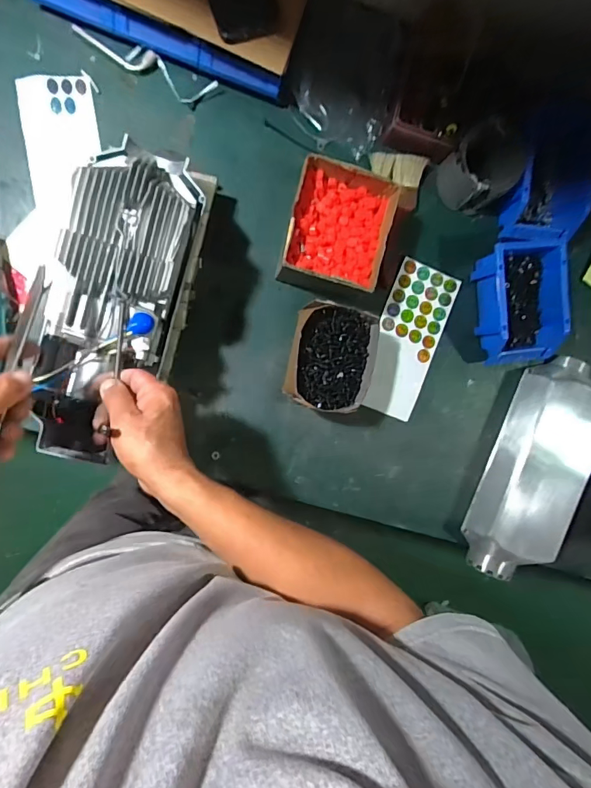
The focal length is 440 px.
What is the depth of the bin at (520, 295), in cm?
70.7
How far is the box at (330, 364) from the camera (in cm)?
65.3
